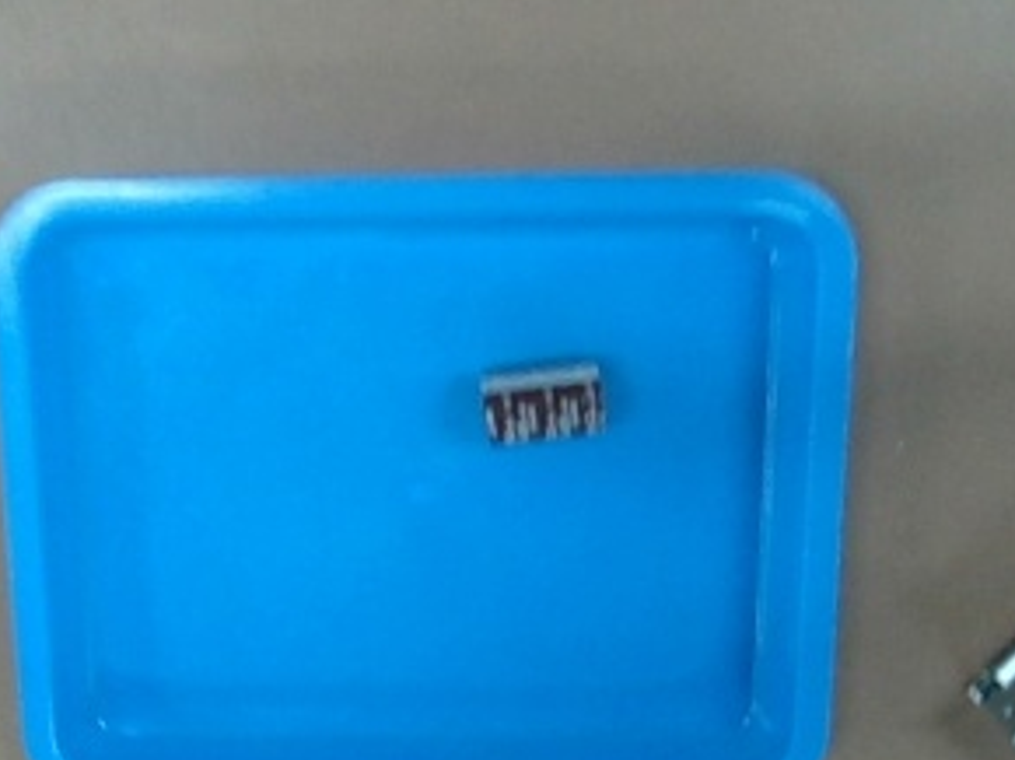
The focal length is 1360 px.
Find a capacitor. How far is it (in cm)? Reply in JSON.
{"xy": [547, 404], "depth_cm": 53.5}
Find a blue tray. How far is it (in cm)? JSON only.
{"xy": [113, 600], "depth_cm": 57.6}
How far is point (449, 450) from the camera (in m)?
0.561
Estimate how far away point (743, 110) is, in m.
0.534
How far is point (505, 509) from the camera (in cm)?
56.6
